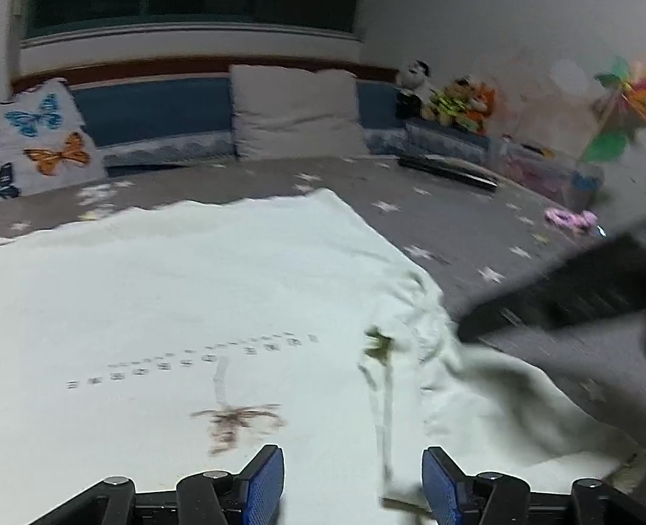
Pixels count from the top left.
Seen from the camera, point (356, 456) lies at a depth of 0.19 m.
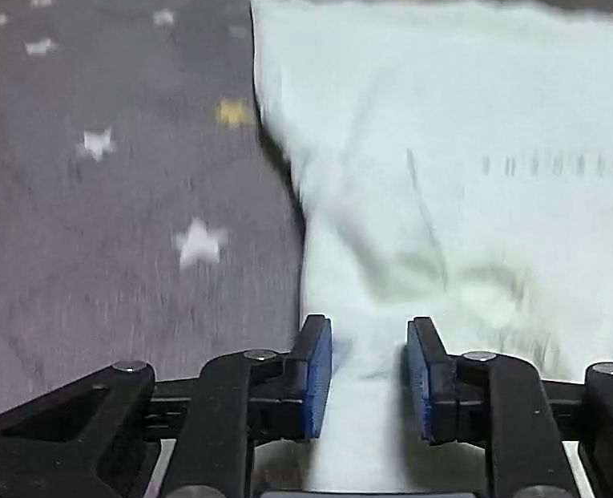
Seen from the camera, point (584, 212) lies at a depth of 0.26 m.
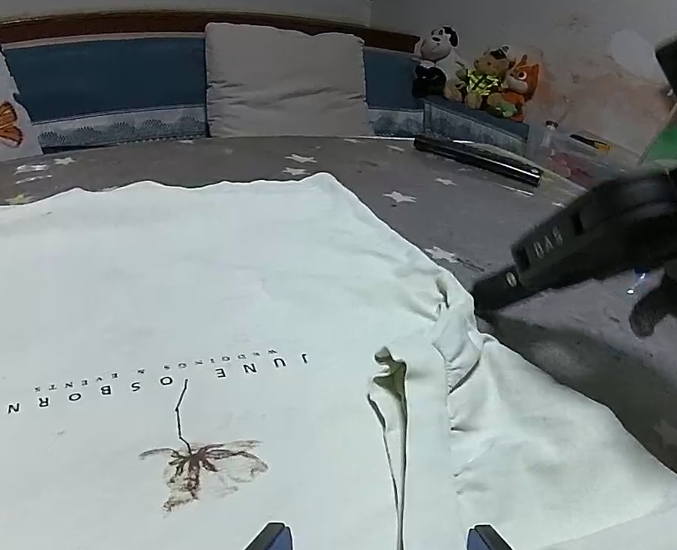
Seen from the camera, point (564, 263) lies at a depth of 0.22 m.
